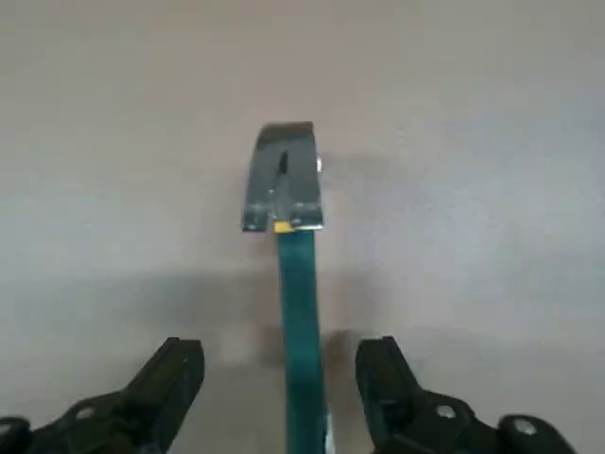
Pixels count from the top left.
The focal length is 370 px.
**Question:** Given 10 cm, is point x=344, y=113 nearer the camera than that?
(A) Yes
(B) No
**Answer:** B

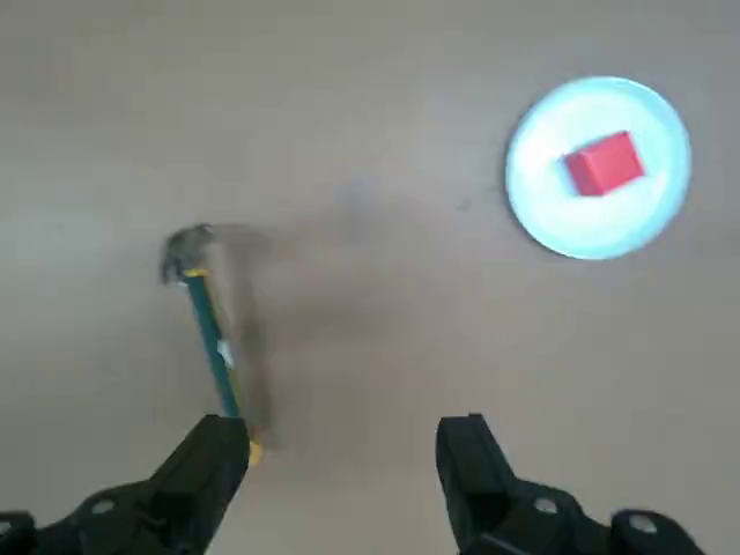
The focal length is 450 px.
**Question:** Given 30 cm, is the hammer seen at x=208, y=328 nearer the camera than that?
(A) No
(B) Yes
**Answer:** A

